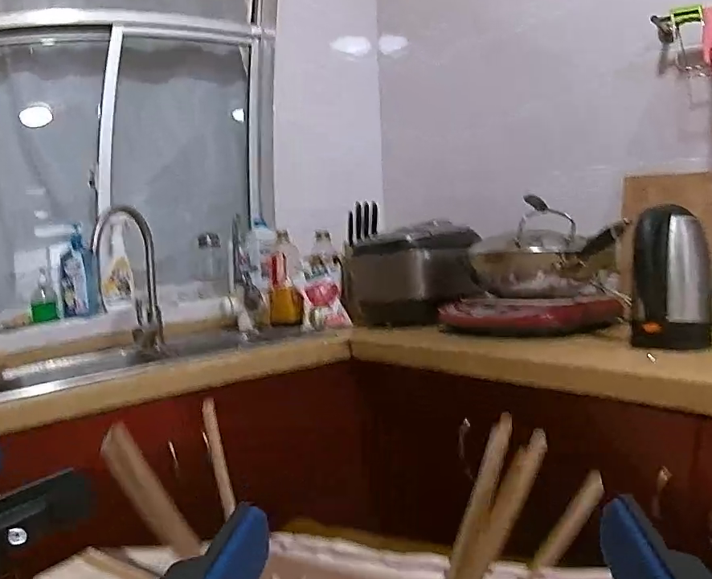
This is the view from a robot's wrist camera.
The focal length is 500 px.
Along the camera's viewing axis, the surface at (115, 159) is 146.2 cm out.
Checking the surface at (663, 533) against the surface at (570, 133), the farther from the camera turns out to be the surface at (570, 133).
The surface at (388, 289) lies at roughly 114.2 cm from the camera.
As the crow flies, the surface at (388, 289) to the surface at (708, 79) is 93.0 cm.
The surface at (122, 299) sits 134.0 cm from the camera.
